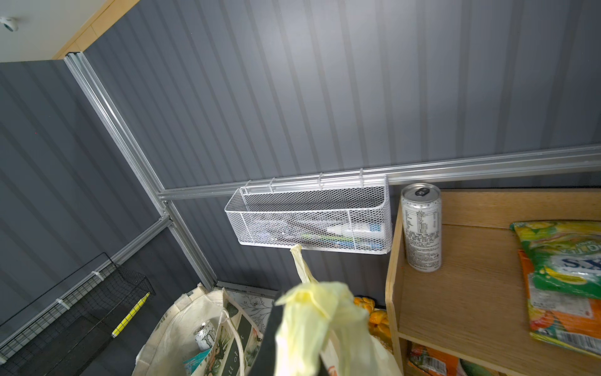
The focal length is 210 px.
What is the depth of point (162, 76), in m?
0.574
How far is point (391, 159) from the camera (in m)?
0.456
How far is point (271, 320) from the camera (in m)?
0.079
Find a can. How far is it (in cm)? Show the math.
Location: (420, 195)
Edge pixels: (421, 183), (421, 271)
Size in pixels = 271 - 183 = 88 px
Actual size ~ 14.9 cm
Distance = focal length * actual size / size in pixels = 210 * 14.9 / 88 = 35.6 cm
